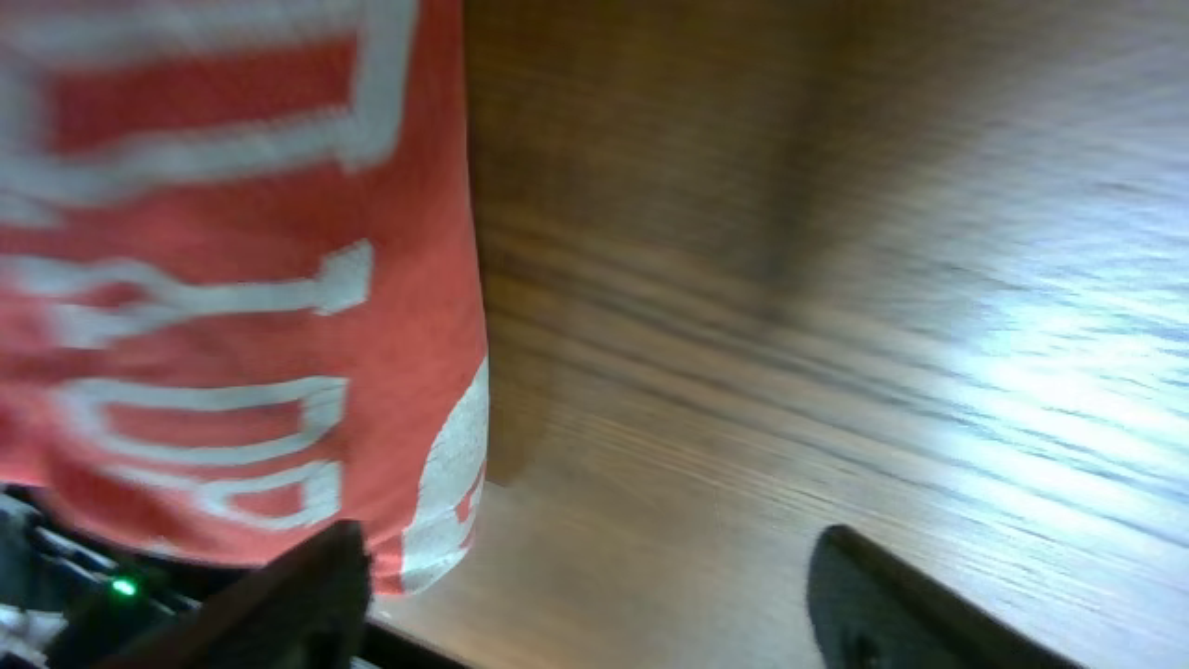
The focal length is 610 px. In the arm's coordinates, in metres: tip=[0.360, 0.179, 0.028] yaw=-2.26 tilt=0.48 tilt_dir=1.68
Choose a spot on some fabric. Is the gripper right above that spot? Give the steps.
Fabric: pixel (246, 344)
Going straight down, the gripper lands at: (656, 380)
Offset right in the image ≈ -0.063 m
Offset up in the image ≈ 0.020 m
Image right, in the arm's axes = (cos(yaw), sin(yaw)) = (cos(-2.26), sin(-2.26)) = (-0.636, -0.772)
Image up, in the arm's axes = (-sin(yaw), cos(yaw)) = (0.772, -0.636)
Move = offset right × image right + offset up × image up = -0.063 × (-0.636, -0.772) + 0.020 × (0.772, -0.636) = (0.056, 0.036) m
Target = tip + move = (0.360, 0.179) + (0.056, 0.036) = (0.416, 0.215) m
Length of the move = √(0.056² + 0.036²) = 0.067 m
Lined up (within 0.02 m)? 0.067 ≥ 0.02, so no
